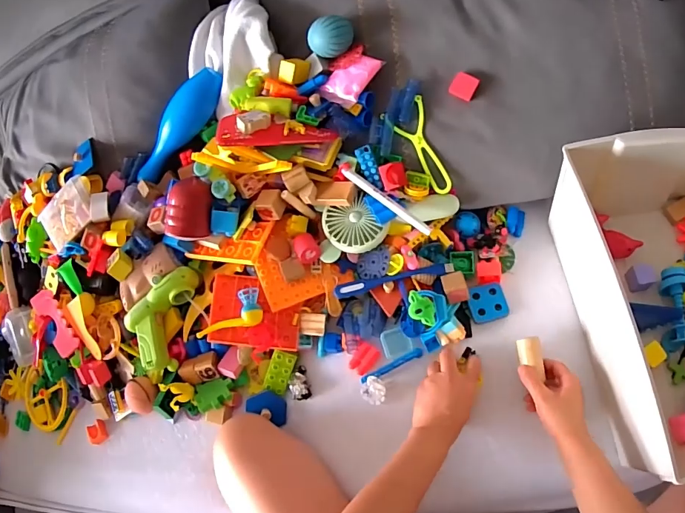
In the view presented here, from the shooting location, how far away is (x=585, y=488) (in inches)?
15.22

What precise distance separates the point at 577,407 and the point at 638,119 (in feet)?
1.379

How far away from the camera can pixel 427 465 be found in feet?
1.475

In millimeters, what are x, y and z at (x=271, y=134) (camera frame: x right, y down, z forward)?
(-95, -153, 562)

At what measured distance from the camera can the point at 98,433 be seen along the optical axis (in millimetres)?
653

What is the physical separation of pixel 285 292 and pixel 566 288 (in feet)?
1.299

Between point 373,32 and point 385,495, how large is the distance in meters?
0.571

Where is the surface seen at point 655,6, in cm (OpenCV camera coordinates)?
(44.3, -40.8, 50.2)

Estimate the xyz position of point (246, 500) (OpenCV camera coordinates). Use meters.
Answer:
(-0.134, 0.290, 0.497)

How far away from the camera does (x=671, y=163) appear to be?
1.661ft

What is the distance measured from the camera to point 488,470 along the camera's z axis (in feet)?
1.742

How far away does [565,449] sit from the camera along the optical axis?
42.8 centimetres

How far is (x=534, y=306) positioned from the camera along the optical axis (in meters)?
0.591

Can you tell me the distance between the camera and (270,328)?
0.621 meters

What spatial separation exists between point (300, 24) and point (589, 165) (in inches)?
17.97

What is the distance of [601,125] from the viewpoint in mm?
546
